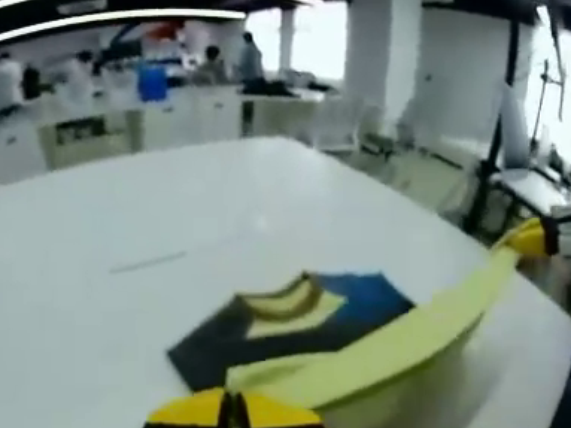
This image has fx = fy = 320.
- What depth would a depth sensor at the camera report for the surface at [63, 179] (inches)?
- Roughly 29.7 inches from the viewpoint.
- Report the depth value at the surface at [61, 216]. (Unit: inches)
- About 22.5 inches from the camera.
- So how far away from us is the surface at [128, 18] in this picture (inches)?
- 186.4 inches from the camera.
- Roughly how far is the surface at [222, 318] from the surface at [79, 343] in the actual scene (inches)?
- Just about 7.5 inches.
